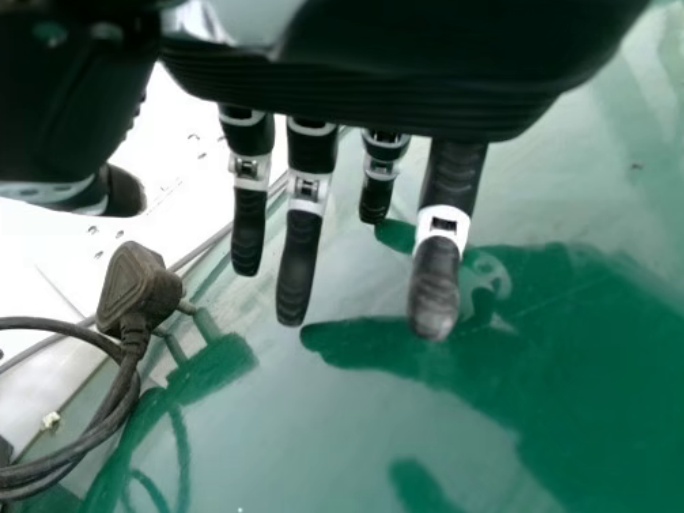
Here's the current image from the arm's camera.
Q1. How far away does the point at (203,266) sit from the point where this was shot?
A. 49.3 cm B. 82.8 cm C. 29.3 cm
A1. C

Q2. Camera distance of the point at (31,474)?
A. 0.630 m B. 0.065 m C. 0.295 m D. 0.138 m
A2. D

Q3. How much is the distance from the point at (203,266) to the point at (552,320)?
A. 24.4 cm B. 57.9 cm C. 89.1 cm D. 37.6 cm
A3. A

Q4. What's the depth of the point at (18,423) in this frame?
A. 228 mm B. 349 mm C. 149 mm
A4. A

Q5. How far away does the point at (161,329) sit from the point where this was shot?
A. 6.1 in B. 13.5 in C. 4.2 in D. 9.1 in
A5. D

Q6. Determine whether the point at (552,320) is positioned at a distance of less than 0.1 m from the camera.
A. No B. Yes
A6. B

